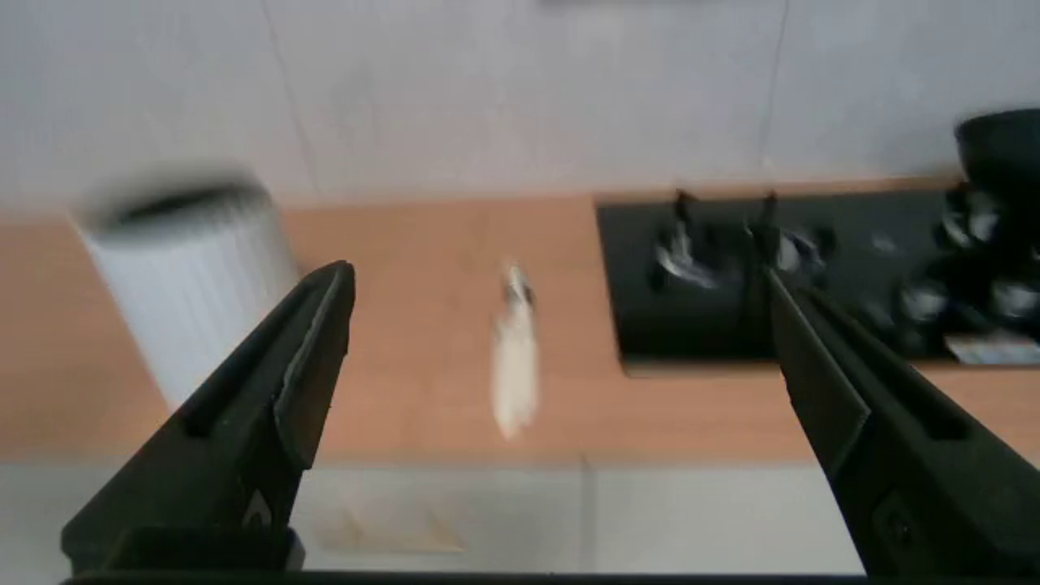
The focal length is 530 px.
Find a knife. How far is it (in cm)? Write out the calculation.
Location: (515, 361)
Endpoints: (494, 351), (537, 351)
Span in pixels = 537 - 494 = 43 px
True span: about 5.0 cm
Distance = focal length * true span / span in pixels = 530 * 5.0 / 43 = 61.6 cm
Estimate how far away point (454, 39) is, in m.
0.850
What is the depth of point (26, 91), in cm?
93.1
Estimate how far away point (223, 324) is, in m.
0.448
